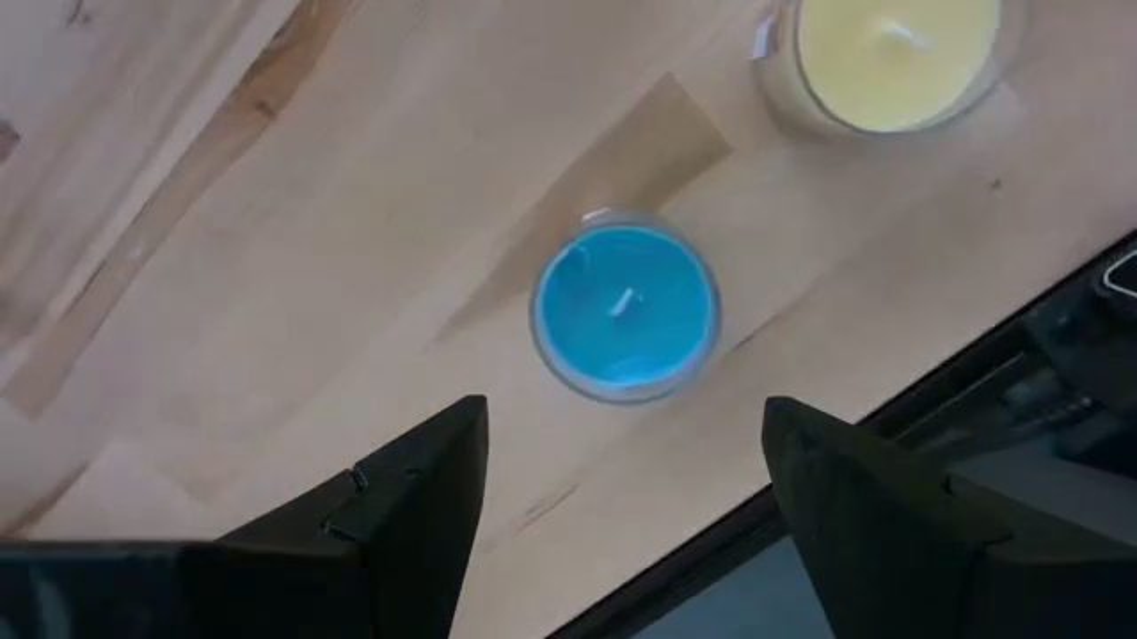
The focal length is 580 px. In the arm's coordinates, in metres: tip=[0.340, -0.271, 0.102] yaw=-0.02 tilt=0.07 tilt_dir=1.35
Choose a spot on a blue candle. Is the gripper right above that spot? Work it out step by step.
Blue candle: at (626, 306)
Spot straight below the gripper: (606, 336)
Offset right in the image ≈ 0.006 m
Offset up in the image ≈ 0.009 m
Image right, in the arm's axes = (cos(yaw), sin(yaw)) = (cos(-0.02), sin(-0.02)) = (1.000, -0.020)
Image up, in the arm's axes = (-sin(yaw), cos(yaw)) = (0.020, 1.000)
Move = offset right * image right + offset up * image up = 0.006 * (1.000, -0.020) + 0.009 * (0.020, 1.000) = (0.006, 0.009) m
Goal = tip + move = (0.340, -0.271) + (0.006, 0.009) = (0.346, -0.262) m
Length of the move = sqrt(0.006^2 + 0.009^2) = 0.011 m
Lined up (within 0.02 m)? 0.011 < 0.02, so yes
